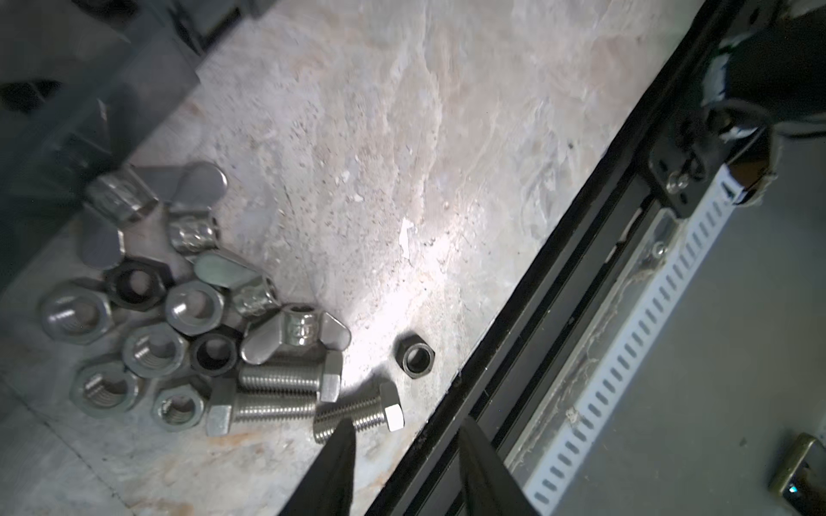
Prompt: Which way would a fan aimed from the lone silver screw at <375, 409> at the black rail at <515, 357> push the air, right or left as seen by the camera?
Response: right

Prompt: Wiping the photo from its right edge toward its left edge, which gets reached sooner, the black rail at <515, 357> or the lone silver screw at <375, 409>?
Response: the black rail

